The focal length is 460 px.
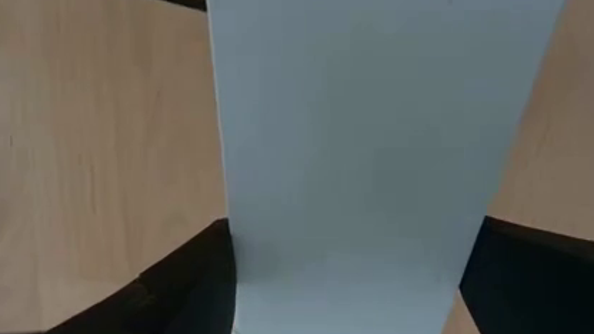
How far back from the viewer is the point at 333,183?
3.20 inches

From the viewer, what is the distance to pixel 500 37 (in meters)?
0.065

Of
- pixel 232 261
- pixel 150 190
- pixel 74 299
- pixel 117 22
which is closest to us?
pixel 232 261

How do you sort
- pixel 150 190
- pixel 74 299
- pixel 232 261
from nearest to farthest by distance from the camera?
pixel 232 261 → pixel 150 190 → pixel 74 299

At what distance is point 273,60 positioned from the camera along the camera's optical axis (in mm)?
69

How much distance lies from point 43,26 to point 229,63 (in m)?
0.107

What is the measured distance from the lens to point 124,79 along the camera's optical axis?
151mm

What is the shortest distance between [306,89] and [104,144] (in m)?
0.113

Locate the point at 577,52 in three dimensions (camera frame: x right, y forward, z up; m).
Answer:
(0.085, 0.137, 0.035)

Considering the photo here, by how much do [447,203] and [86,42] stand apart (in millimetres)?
123

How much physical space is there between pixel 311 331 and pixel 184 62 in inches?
3.56

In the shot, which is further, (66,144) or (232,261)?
(66,144)

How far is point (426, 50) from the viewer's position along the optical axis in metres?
0.066

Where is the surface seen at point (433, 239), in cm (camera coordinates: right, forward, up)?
(2.6, 8.8, -1.4)

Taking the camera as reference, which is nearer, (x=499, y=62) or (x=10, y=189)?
(x=499, y=62)

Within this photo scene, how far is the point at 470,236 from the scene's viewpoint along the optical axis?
0.287ft

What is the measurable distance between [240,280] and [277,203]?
0.024 metres

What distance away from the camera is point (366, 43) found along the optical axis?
0.218ft

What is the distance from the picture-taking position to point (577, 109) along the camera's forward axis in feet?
0.473

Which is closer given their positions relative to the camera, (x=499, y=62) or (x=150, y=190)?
(x=499, y=62)

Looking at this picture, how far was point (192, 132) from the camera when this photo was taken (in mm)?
157

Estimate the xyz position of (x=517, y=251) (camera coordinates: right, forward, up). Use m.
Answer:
(0.037, 0.076, -0.014)
